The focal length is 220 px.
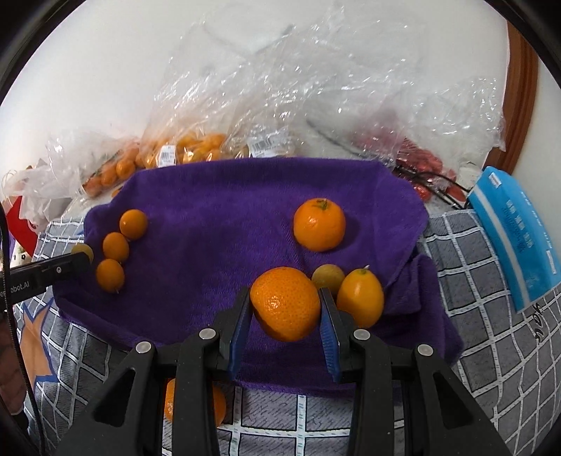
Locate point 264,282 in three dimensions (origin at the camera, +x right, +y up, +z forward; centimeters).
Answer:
(-1.0, -2.2, 10.7)

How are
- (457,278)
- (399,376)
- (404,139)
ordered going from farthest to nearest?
(404,139), (457,278), (399,376)

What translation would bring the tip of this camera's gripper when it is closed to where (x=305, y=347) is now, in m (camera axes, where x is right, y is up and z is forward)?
(0.013, -0.035, 0.001)

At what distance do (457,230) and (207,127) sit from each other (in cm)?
35.1

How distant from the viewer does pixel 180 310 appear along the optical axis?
0.152 m

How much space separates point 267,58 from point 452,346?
0.360m

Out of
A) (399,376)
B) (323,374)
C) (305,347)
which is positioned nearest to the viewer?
(399,376)

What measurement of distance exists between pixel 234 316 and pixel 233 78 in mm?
299

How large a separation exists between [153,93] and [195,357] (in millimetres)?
438

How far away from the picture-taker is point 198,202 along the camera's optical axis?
23.6 centimetres

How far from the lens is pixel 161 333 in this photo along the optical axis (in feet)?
0.453

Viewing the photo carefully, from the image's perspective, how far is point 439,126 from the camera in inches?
9.08

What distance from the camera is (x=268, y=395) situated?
0.114 m

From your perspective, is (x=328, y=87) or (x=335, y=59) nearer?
(x=335, y=59)

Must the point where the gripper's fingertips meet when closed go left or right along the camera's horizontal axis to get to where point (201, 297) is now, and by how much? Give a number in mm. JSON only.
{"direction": "left", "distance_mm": 68}

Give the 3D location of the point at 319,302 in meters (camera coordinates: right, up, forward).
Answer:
(0.018, -0.032, 0.105)

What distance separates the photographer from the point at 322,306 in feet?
0.335

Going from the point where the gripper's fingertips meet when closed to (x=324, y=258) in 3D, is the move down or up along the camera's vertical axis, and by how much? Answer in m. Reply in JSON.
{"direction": "up", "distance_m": 0.021}

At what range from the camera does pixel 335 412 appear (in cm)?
10.1

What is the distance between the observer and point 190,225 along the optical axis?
0.694ft

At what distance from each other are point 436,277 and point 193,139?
13.11 inches

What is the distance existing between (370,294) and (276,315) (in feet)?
0.195

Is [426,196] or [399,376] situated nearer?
[399,376]

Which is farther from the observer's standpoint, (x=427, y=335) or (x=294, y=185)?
(x=294, y=185)

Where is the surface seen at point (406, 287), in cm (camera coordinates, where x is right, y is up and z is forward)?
(8.2, -3.3, 12.6)

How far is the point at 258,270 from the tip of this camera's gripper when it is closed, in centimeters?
5.0

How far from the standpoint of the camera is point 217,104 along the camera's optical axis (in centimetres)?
25.4
